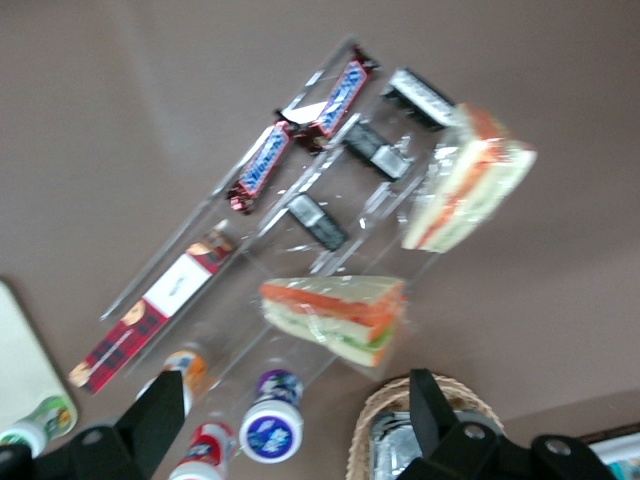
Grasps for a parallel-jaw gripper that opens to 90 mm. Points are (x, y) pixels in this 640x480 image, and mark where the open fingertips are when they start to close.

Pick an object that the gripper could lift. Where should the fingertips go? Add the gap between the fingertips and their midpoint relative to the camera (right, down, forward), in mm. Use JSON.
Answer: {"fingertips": [[426, 157], [526, 136]], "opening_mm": 84, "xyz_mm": [126, -78, 319]}

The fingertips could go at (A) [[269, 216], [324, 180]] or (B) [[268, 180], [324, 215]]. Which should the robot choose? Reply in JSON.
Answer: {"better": "A", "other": "finger_hits_object"}

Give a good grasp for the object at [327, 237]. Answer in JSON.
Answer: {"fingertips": [[284, 232], [350, 208]]}

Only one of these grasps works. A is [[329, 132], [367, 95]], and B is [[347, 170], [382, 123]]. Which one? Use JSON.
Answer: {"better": "B", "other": "slips"}

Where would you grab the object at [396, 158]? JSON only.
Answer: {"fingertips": [[357, 172], [387, 133]]}

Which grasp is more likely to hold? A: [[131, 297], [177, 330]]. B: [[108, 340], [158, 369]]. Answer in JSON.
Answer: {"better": "A", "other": "finger_hits_object"}

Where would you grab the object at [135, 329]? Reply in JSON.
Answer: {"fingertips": [[135, 295], [175, 330]]}

